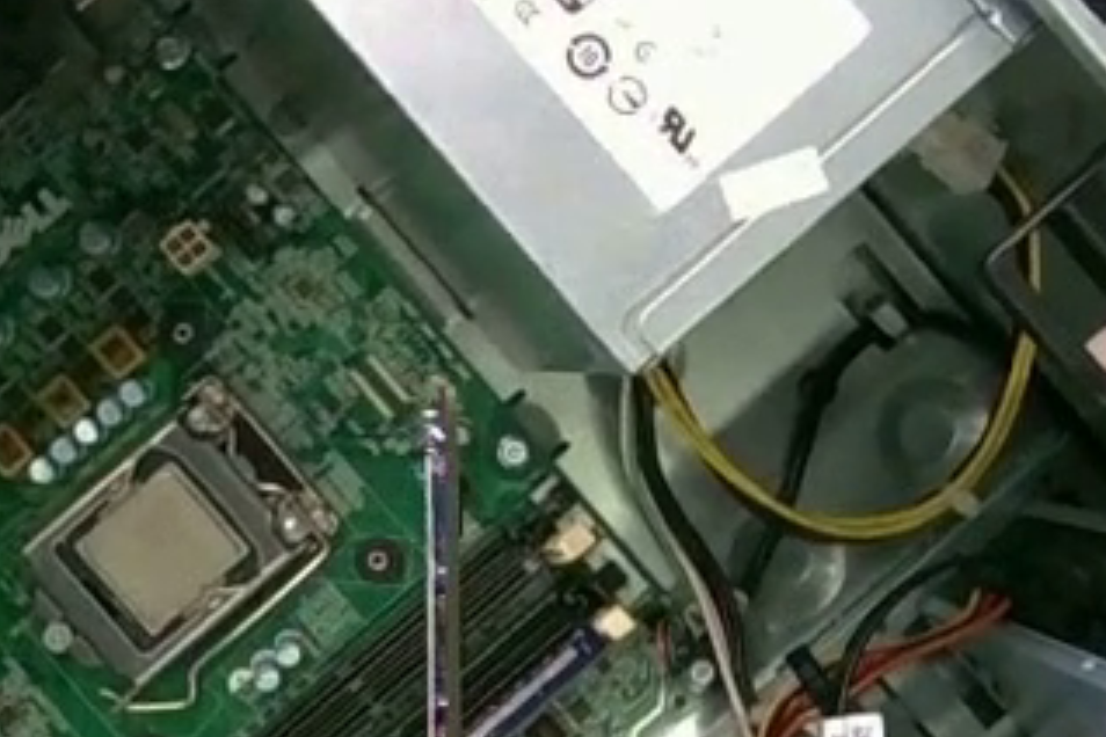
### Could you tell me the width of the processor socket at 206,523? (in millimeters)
66 mm.

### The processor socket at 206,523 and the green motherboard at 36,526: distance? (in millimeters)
43 mm.

